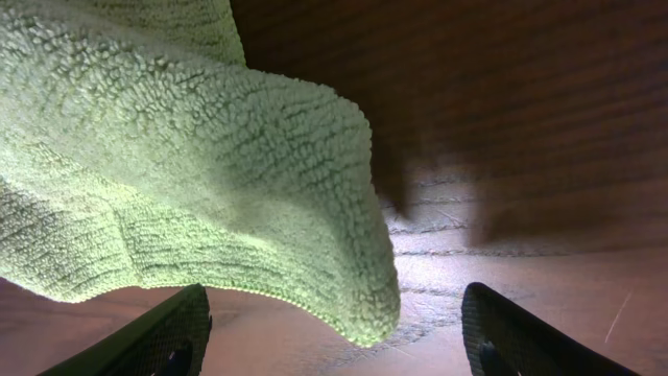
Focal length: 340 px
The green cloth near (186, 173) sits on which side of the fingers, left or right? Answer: left
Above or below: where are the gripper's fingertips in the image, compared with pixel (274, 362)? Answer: above
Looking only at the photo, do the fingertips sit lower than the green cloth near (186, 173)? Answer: yes
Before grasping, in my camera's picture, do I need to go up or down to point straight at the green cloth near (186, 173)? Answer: up
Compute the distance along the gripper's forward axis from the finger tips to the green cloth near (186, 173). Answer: 0.9 centimetres
